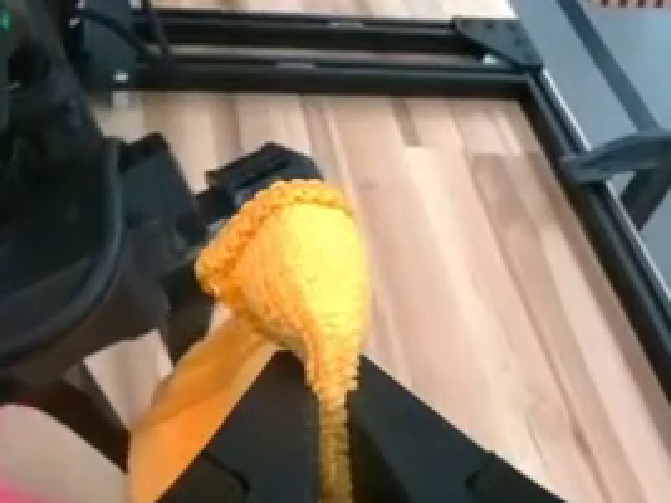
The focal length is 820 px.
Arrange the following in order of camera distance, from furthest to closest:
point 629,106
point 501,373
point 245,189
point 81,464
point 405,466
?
1. point 629,106
2. point 501,373
3. point 81,464
4. point 245,189
5. point 405,466

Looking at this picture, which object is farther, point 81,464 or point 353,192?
point 353,192

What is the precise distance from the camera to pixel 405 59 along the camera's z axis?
0.637 metres

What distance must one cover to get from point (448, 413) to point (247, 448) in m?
0.392

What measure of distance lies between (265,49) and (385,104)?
99mm

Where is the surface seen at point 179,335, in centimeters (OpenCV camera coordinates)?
(-5.5, 3.0, 28.6)

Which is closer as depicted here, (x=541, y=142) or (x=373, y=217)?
(x=373, y=217)

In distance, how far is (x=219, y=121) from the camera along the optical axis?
22.11 inches

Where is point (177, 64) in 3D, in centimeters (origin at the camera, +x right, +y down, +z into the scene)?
(-11.2, -13.1, 56.5)

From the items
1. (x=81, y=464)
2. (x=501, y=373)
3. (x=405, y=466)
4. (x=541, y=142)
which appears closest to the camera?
(x=405, y=466)

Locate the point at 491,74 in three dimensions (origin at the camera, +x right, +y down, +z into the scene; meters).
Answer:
(0.117, -0.135, 0.636)

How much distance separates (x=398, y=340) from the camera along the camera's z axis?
0.478 meters

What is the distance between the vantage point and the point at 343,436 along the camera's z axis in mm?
91

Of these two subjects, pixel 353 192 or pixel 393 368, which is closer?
pixel 393 368

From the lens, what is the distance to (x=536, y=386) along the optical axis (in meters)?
0.480

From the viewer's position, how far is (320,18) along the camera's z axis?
0.634m

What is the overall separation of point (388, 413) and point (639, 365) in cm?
45.8

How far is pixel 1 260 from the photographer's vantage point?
22.2 centimetres

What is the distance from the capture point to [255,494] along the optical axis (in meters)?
0.067

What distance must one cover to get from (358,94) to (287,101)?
5.6 cm

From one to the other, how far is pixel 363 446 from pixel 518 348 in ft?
1.394

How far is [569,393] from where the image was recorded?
483 mm
